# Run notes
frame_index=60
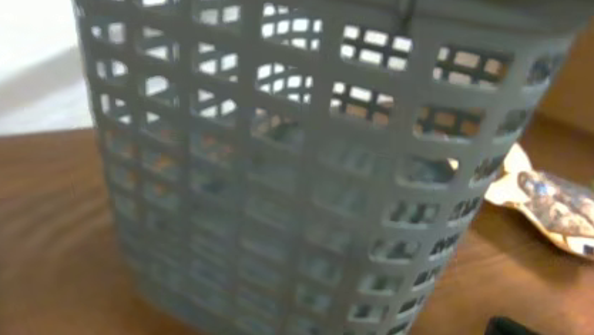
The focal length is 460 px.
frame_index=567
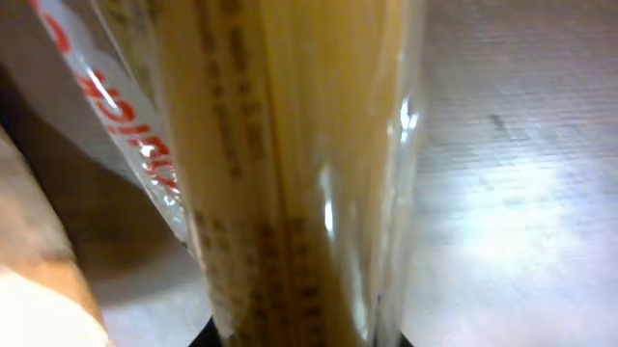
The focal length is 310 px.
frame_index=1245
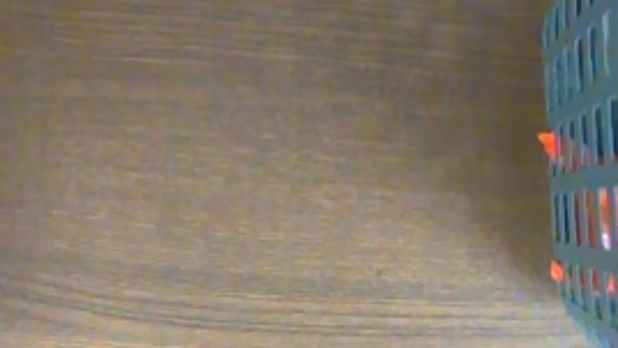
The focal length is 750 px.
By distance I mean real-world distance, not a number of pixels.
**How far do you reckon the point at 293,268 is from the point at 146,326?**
Estimated: 9.7 cm.

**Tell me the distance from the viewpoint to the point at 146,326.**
The point at 146,326 sits about 46.3 cm away.

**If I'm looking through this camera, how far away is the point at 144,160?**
Estimated at 47.0 cm.

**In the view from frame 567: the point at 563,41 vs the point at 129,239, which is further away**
The point at 129,239 is the farther one.

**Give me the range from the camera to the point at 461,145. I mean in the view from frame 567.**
The depth is 10.9 cm.

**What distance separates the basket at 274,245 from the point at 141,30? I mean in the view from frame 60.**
Around 12.7 cm.

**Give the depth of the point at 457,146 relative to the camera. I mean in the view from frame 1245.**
The point at 457,146 sits about 46.9 cm away.

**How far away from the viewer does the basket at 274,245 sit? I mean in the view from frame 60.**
Roughly 24.4 cm.

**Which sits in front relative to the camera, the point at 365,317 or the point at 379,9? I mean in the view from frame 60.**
Going with the point at 379,9.

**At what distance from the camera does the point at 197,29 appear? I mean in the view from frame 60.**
About 20.1 cm.

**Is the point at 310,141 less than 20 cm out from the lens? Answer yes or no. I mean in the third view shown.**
no

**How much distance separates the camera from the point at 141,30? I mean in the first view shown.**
Maybe 21.9 cm.

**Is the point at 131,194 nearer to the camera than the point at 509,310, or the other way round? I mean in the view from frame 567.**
The point at 131,194, I think.

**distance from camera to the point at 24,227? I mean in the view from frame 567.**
The depth is 9.4 cm.

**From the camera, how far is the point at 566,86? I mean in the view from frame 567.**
It's roughly 10.1 cm from the lens.

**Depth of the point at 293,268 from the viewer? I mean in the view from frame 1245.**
Roughly 46.5 cm from the viewpoint.

